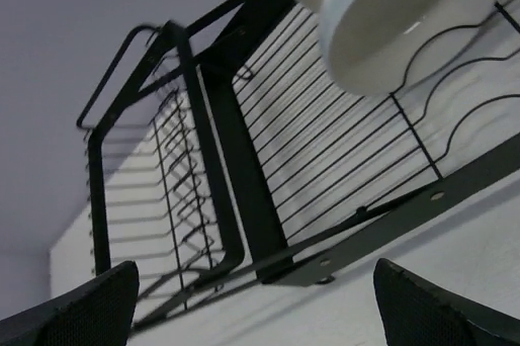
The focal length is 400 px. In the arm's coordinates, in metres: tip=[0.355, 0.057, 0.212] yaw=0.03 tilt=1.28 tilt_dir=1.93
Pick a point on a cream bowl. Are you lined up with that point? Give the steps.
Cream bowl: pixel (395, 22)
Where the gripper would land if it went straight down: (464, 289)
Offset right in the picture: about 0.011 m, after correcting for the viewing angle (in raw pixels, the point is left of the landing spot)
Offset up in the picture: about 0.167 m
Picture right, in the arm's axes = (cos(yaw), sin(yaw)) = (cos(0.03), sin(0.03)) = (1.000, 0.030)
Picture up, in the arm's axes = (-sin(yaw), cos(yaw)) = (-0.030, 1.000)
Move = offset right * picture right + offset up * picture up = 0.011 * (1.000, 0.030) + 0.167 * (-0.030, 1.000) = (0.006, 0.167) m
New position = tip + move = (0.355, 0.057) + (0.006, 0.167) = (0.361, 0.224) m
Distance to move = sqrt(0.006^2 + 0.167^2) = 0.167 m
Lined up (within 0.02 m)? 0.167 >= 0.02, so no
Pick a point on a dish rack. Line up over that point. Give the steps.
Dish rack: pixel (264, 174)
Where the gripper would land if it went straight down: (464, 289)
Offset right in the picture: about -0.168 m
Offset up in the picture: about 0.123 m
Picture right, in the arm's axes = (cos(yaw), sin(yaw)) = (cos(0.03), sin(0.03)) = (1.000, 0.030)
Picture up, in the arm's axes = (-sin(yaw), cos(yaw)) = (-0.030, 1.000)
Move = offset right * picture right + offset up * picture up = -0.168 * (1.000, 0.030) + 0.123 * (-0.030, 1.000) = (-0.172, 0.118) m
New position = tip + move = (0.355, 0.057) + (-0.172, 0.118) = (0.183, 0.175) m
Distance to move = sqrt((-0.172)^2 + 0.118^2) = 0.209 m
Lined up already (within 0.02 m)? 0.209 >= 0.02, so no
